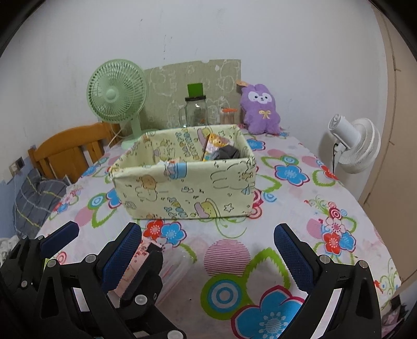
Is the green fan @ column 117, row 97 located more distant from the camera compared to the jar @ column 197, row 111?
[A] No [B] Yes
A

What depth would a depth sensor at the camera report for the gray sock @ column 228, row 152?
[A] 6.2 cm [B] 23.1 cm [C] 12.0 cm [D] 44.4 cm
B

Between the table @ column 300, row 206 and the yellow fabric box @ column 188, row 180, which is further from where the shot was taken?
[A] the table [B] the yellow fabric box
A

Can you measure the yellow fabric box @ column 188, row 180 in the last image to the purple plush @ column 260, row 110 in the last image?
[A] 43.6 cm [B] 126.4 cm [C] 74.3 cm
A

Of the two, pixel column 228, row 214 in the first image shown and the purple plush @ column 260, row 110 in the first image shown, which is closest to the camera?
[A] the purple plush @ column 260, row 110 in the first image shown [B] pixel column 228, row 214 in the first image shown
B

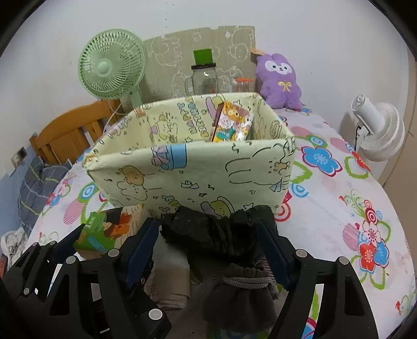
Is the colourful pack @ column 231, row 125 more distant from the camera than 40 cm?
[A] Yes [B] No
B

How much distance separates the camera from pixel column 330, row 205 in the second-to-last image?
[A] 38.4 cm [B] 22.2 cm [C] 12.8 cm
B

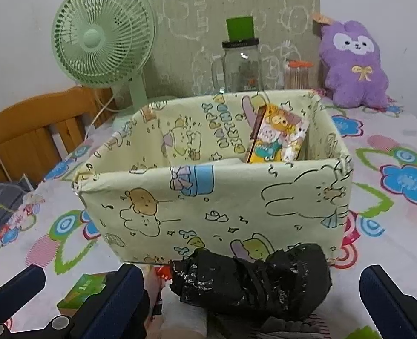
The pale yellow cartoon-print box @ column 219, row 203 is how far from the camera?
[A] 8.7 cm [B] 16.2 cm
B

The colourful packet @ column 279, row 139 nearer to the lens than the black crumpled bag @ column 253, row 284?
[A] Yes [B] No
B

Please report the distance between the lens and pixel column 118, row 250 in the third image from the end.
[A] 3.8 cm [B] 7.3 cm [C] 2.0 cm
B

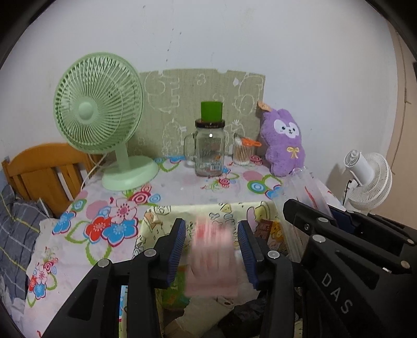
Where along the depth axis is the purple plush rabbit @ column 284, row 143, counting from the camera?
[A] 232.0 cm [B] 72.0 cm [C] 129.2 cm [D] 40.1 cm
D

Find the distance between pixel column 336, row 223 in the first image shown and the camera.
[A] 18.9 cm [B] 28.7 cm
A

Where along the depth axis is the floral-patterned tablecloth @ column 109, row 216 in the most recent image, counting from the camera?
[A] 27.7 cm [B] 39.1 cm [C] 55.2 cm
A

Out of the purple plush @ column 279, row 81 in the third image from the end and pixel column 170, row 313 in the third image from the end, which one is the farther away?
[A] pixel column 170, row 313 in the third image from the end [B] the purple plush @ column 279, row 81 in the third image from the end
B

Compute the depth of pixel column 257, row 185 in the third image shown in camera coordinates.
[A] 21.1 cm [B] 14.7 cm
B

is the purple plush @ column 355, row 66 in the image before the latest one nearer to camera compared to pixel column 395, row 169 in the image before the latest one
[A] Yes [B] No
B

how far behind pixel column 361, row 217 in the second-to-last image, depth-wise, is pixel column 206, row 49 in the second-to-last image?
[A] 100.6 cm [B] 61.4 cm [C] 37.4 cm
C

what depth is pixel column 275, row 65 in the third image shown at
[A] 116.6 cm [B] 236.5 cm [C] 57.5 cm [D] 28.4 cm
C

